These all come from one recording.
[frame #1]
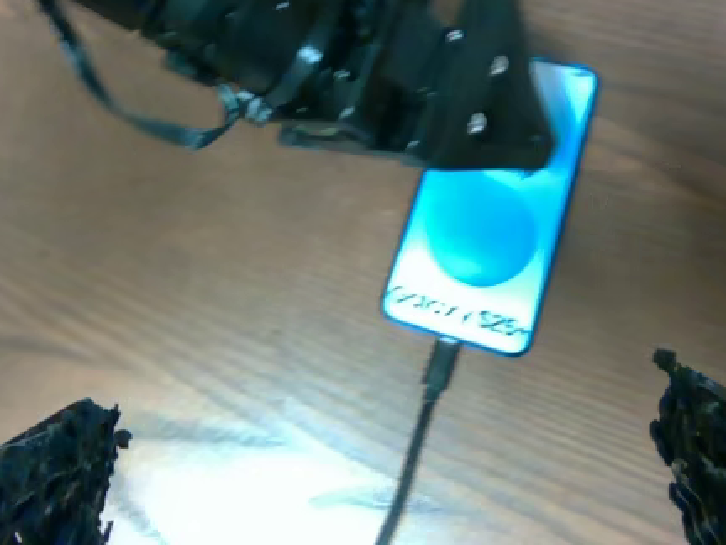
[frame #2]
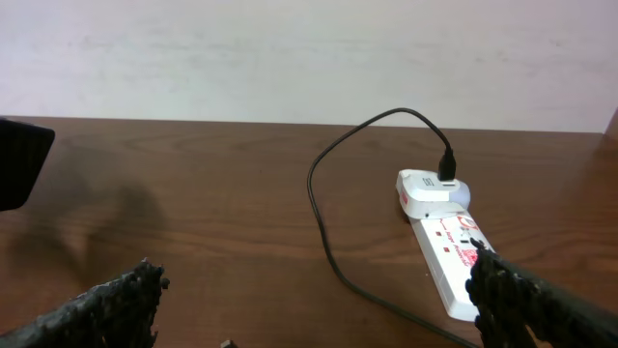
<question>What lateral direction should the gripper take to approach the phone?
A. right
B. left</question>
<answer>B</answer>
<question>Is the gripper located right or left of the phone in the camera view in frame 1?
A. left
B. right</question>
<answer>A</answer>
